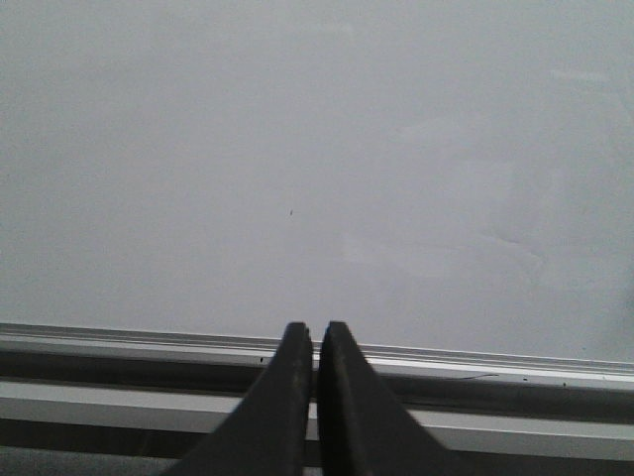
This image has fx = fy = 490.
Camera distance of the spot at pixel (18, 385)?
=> 33.5 cm.
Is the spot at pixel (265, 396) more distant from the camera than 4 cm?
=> Yes.
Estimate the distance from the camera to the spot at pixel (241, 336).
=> 30.6 cm.
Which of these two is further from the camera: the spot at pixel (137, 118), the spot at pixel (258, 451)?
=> The spot at pixel (137, 118).
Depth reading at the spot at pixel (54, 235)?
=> 28.1 cm.
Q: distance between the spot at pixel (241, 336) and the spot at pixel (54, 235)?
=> 12.3 cm.
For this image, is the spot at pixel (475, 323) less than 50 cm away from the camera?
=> Yes.
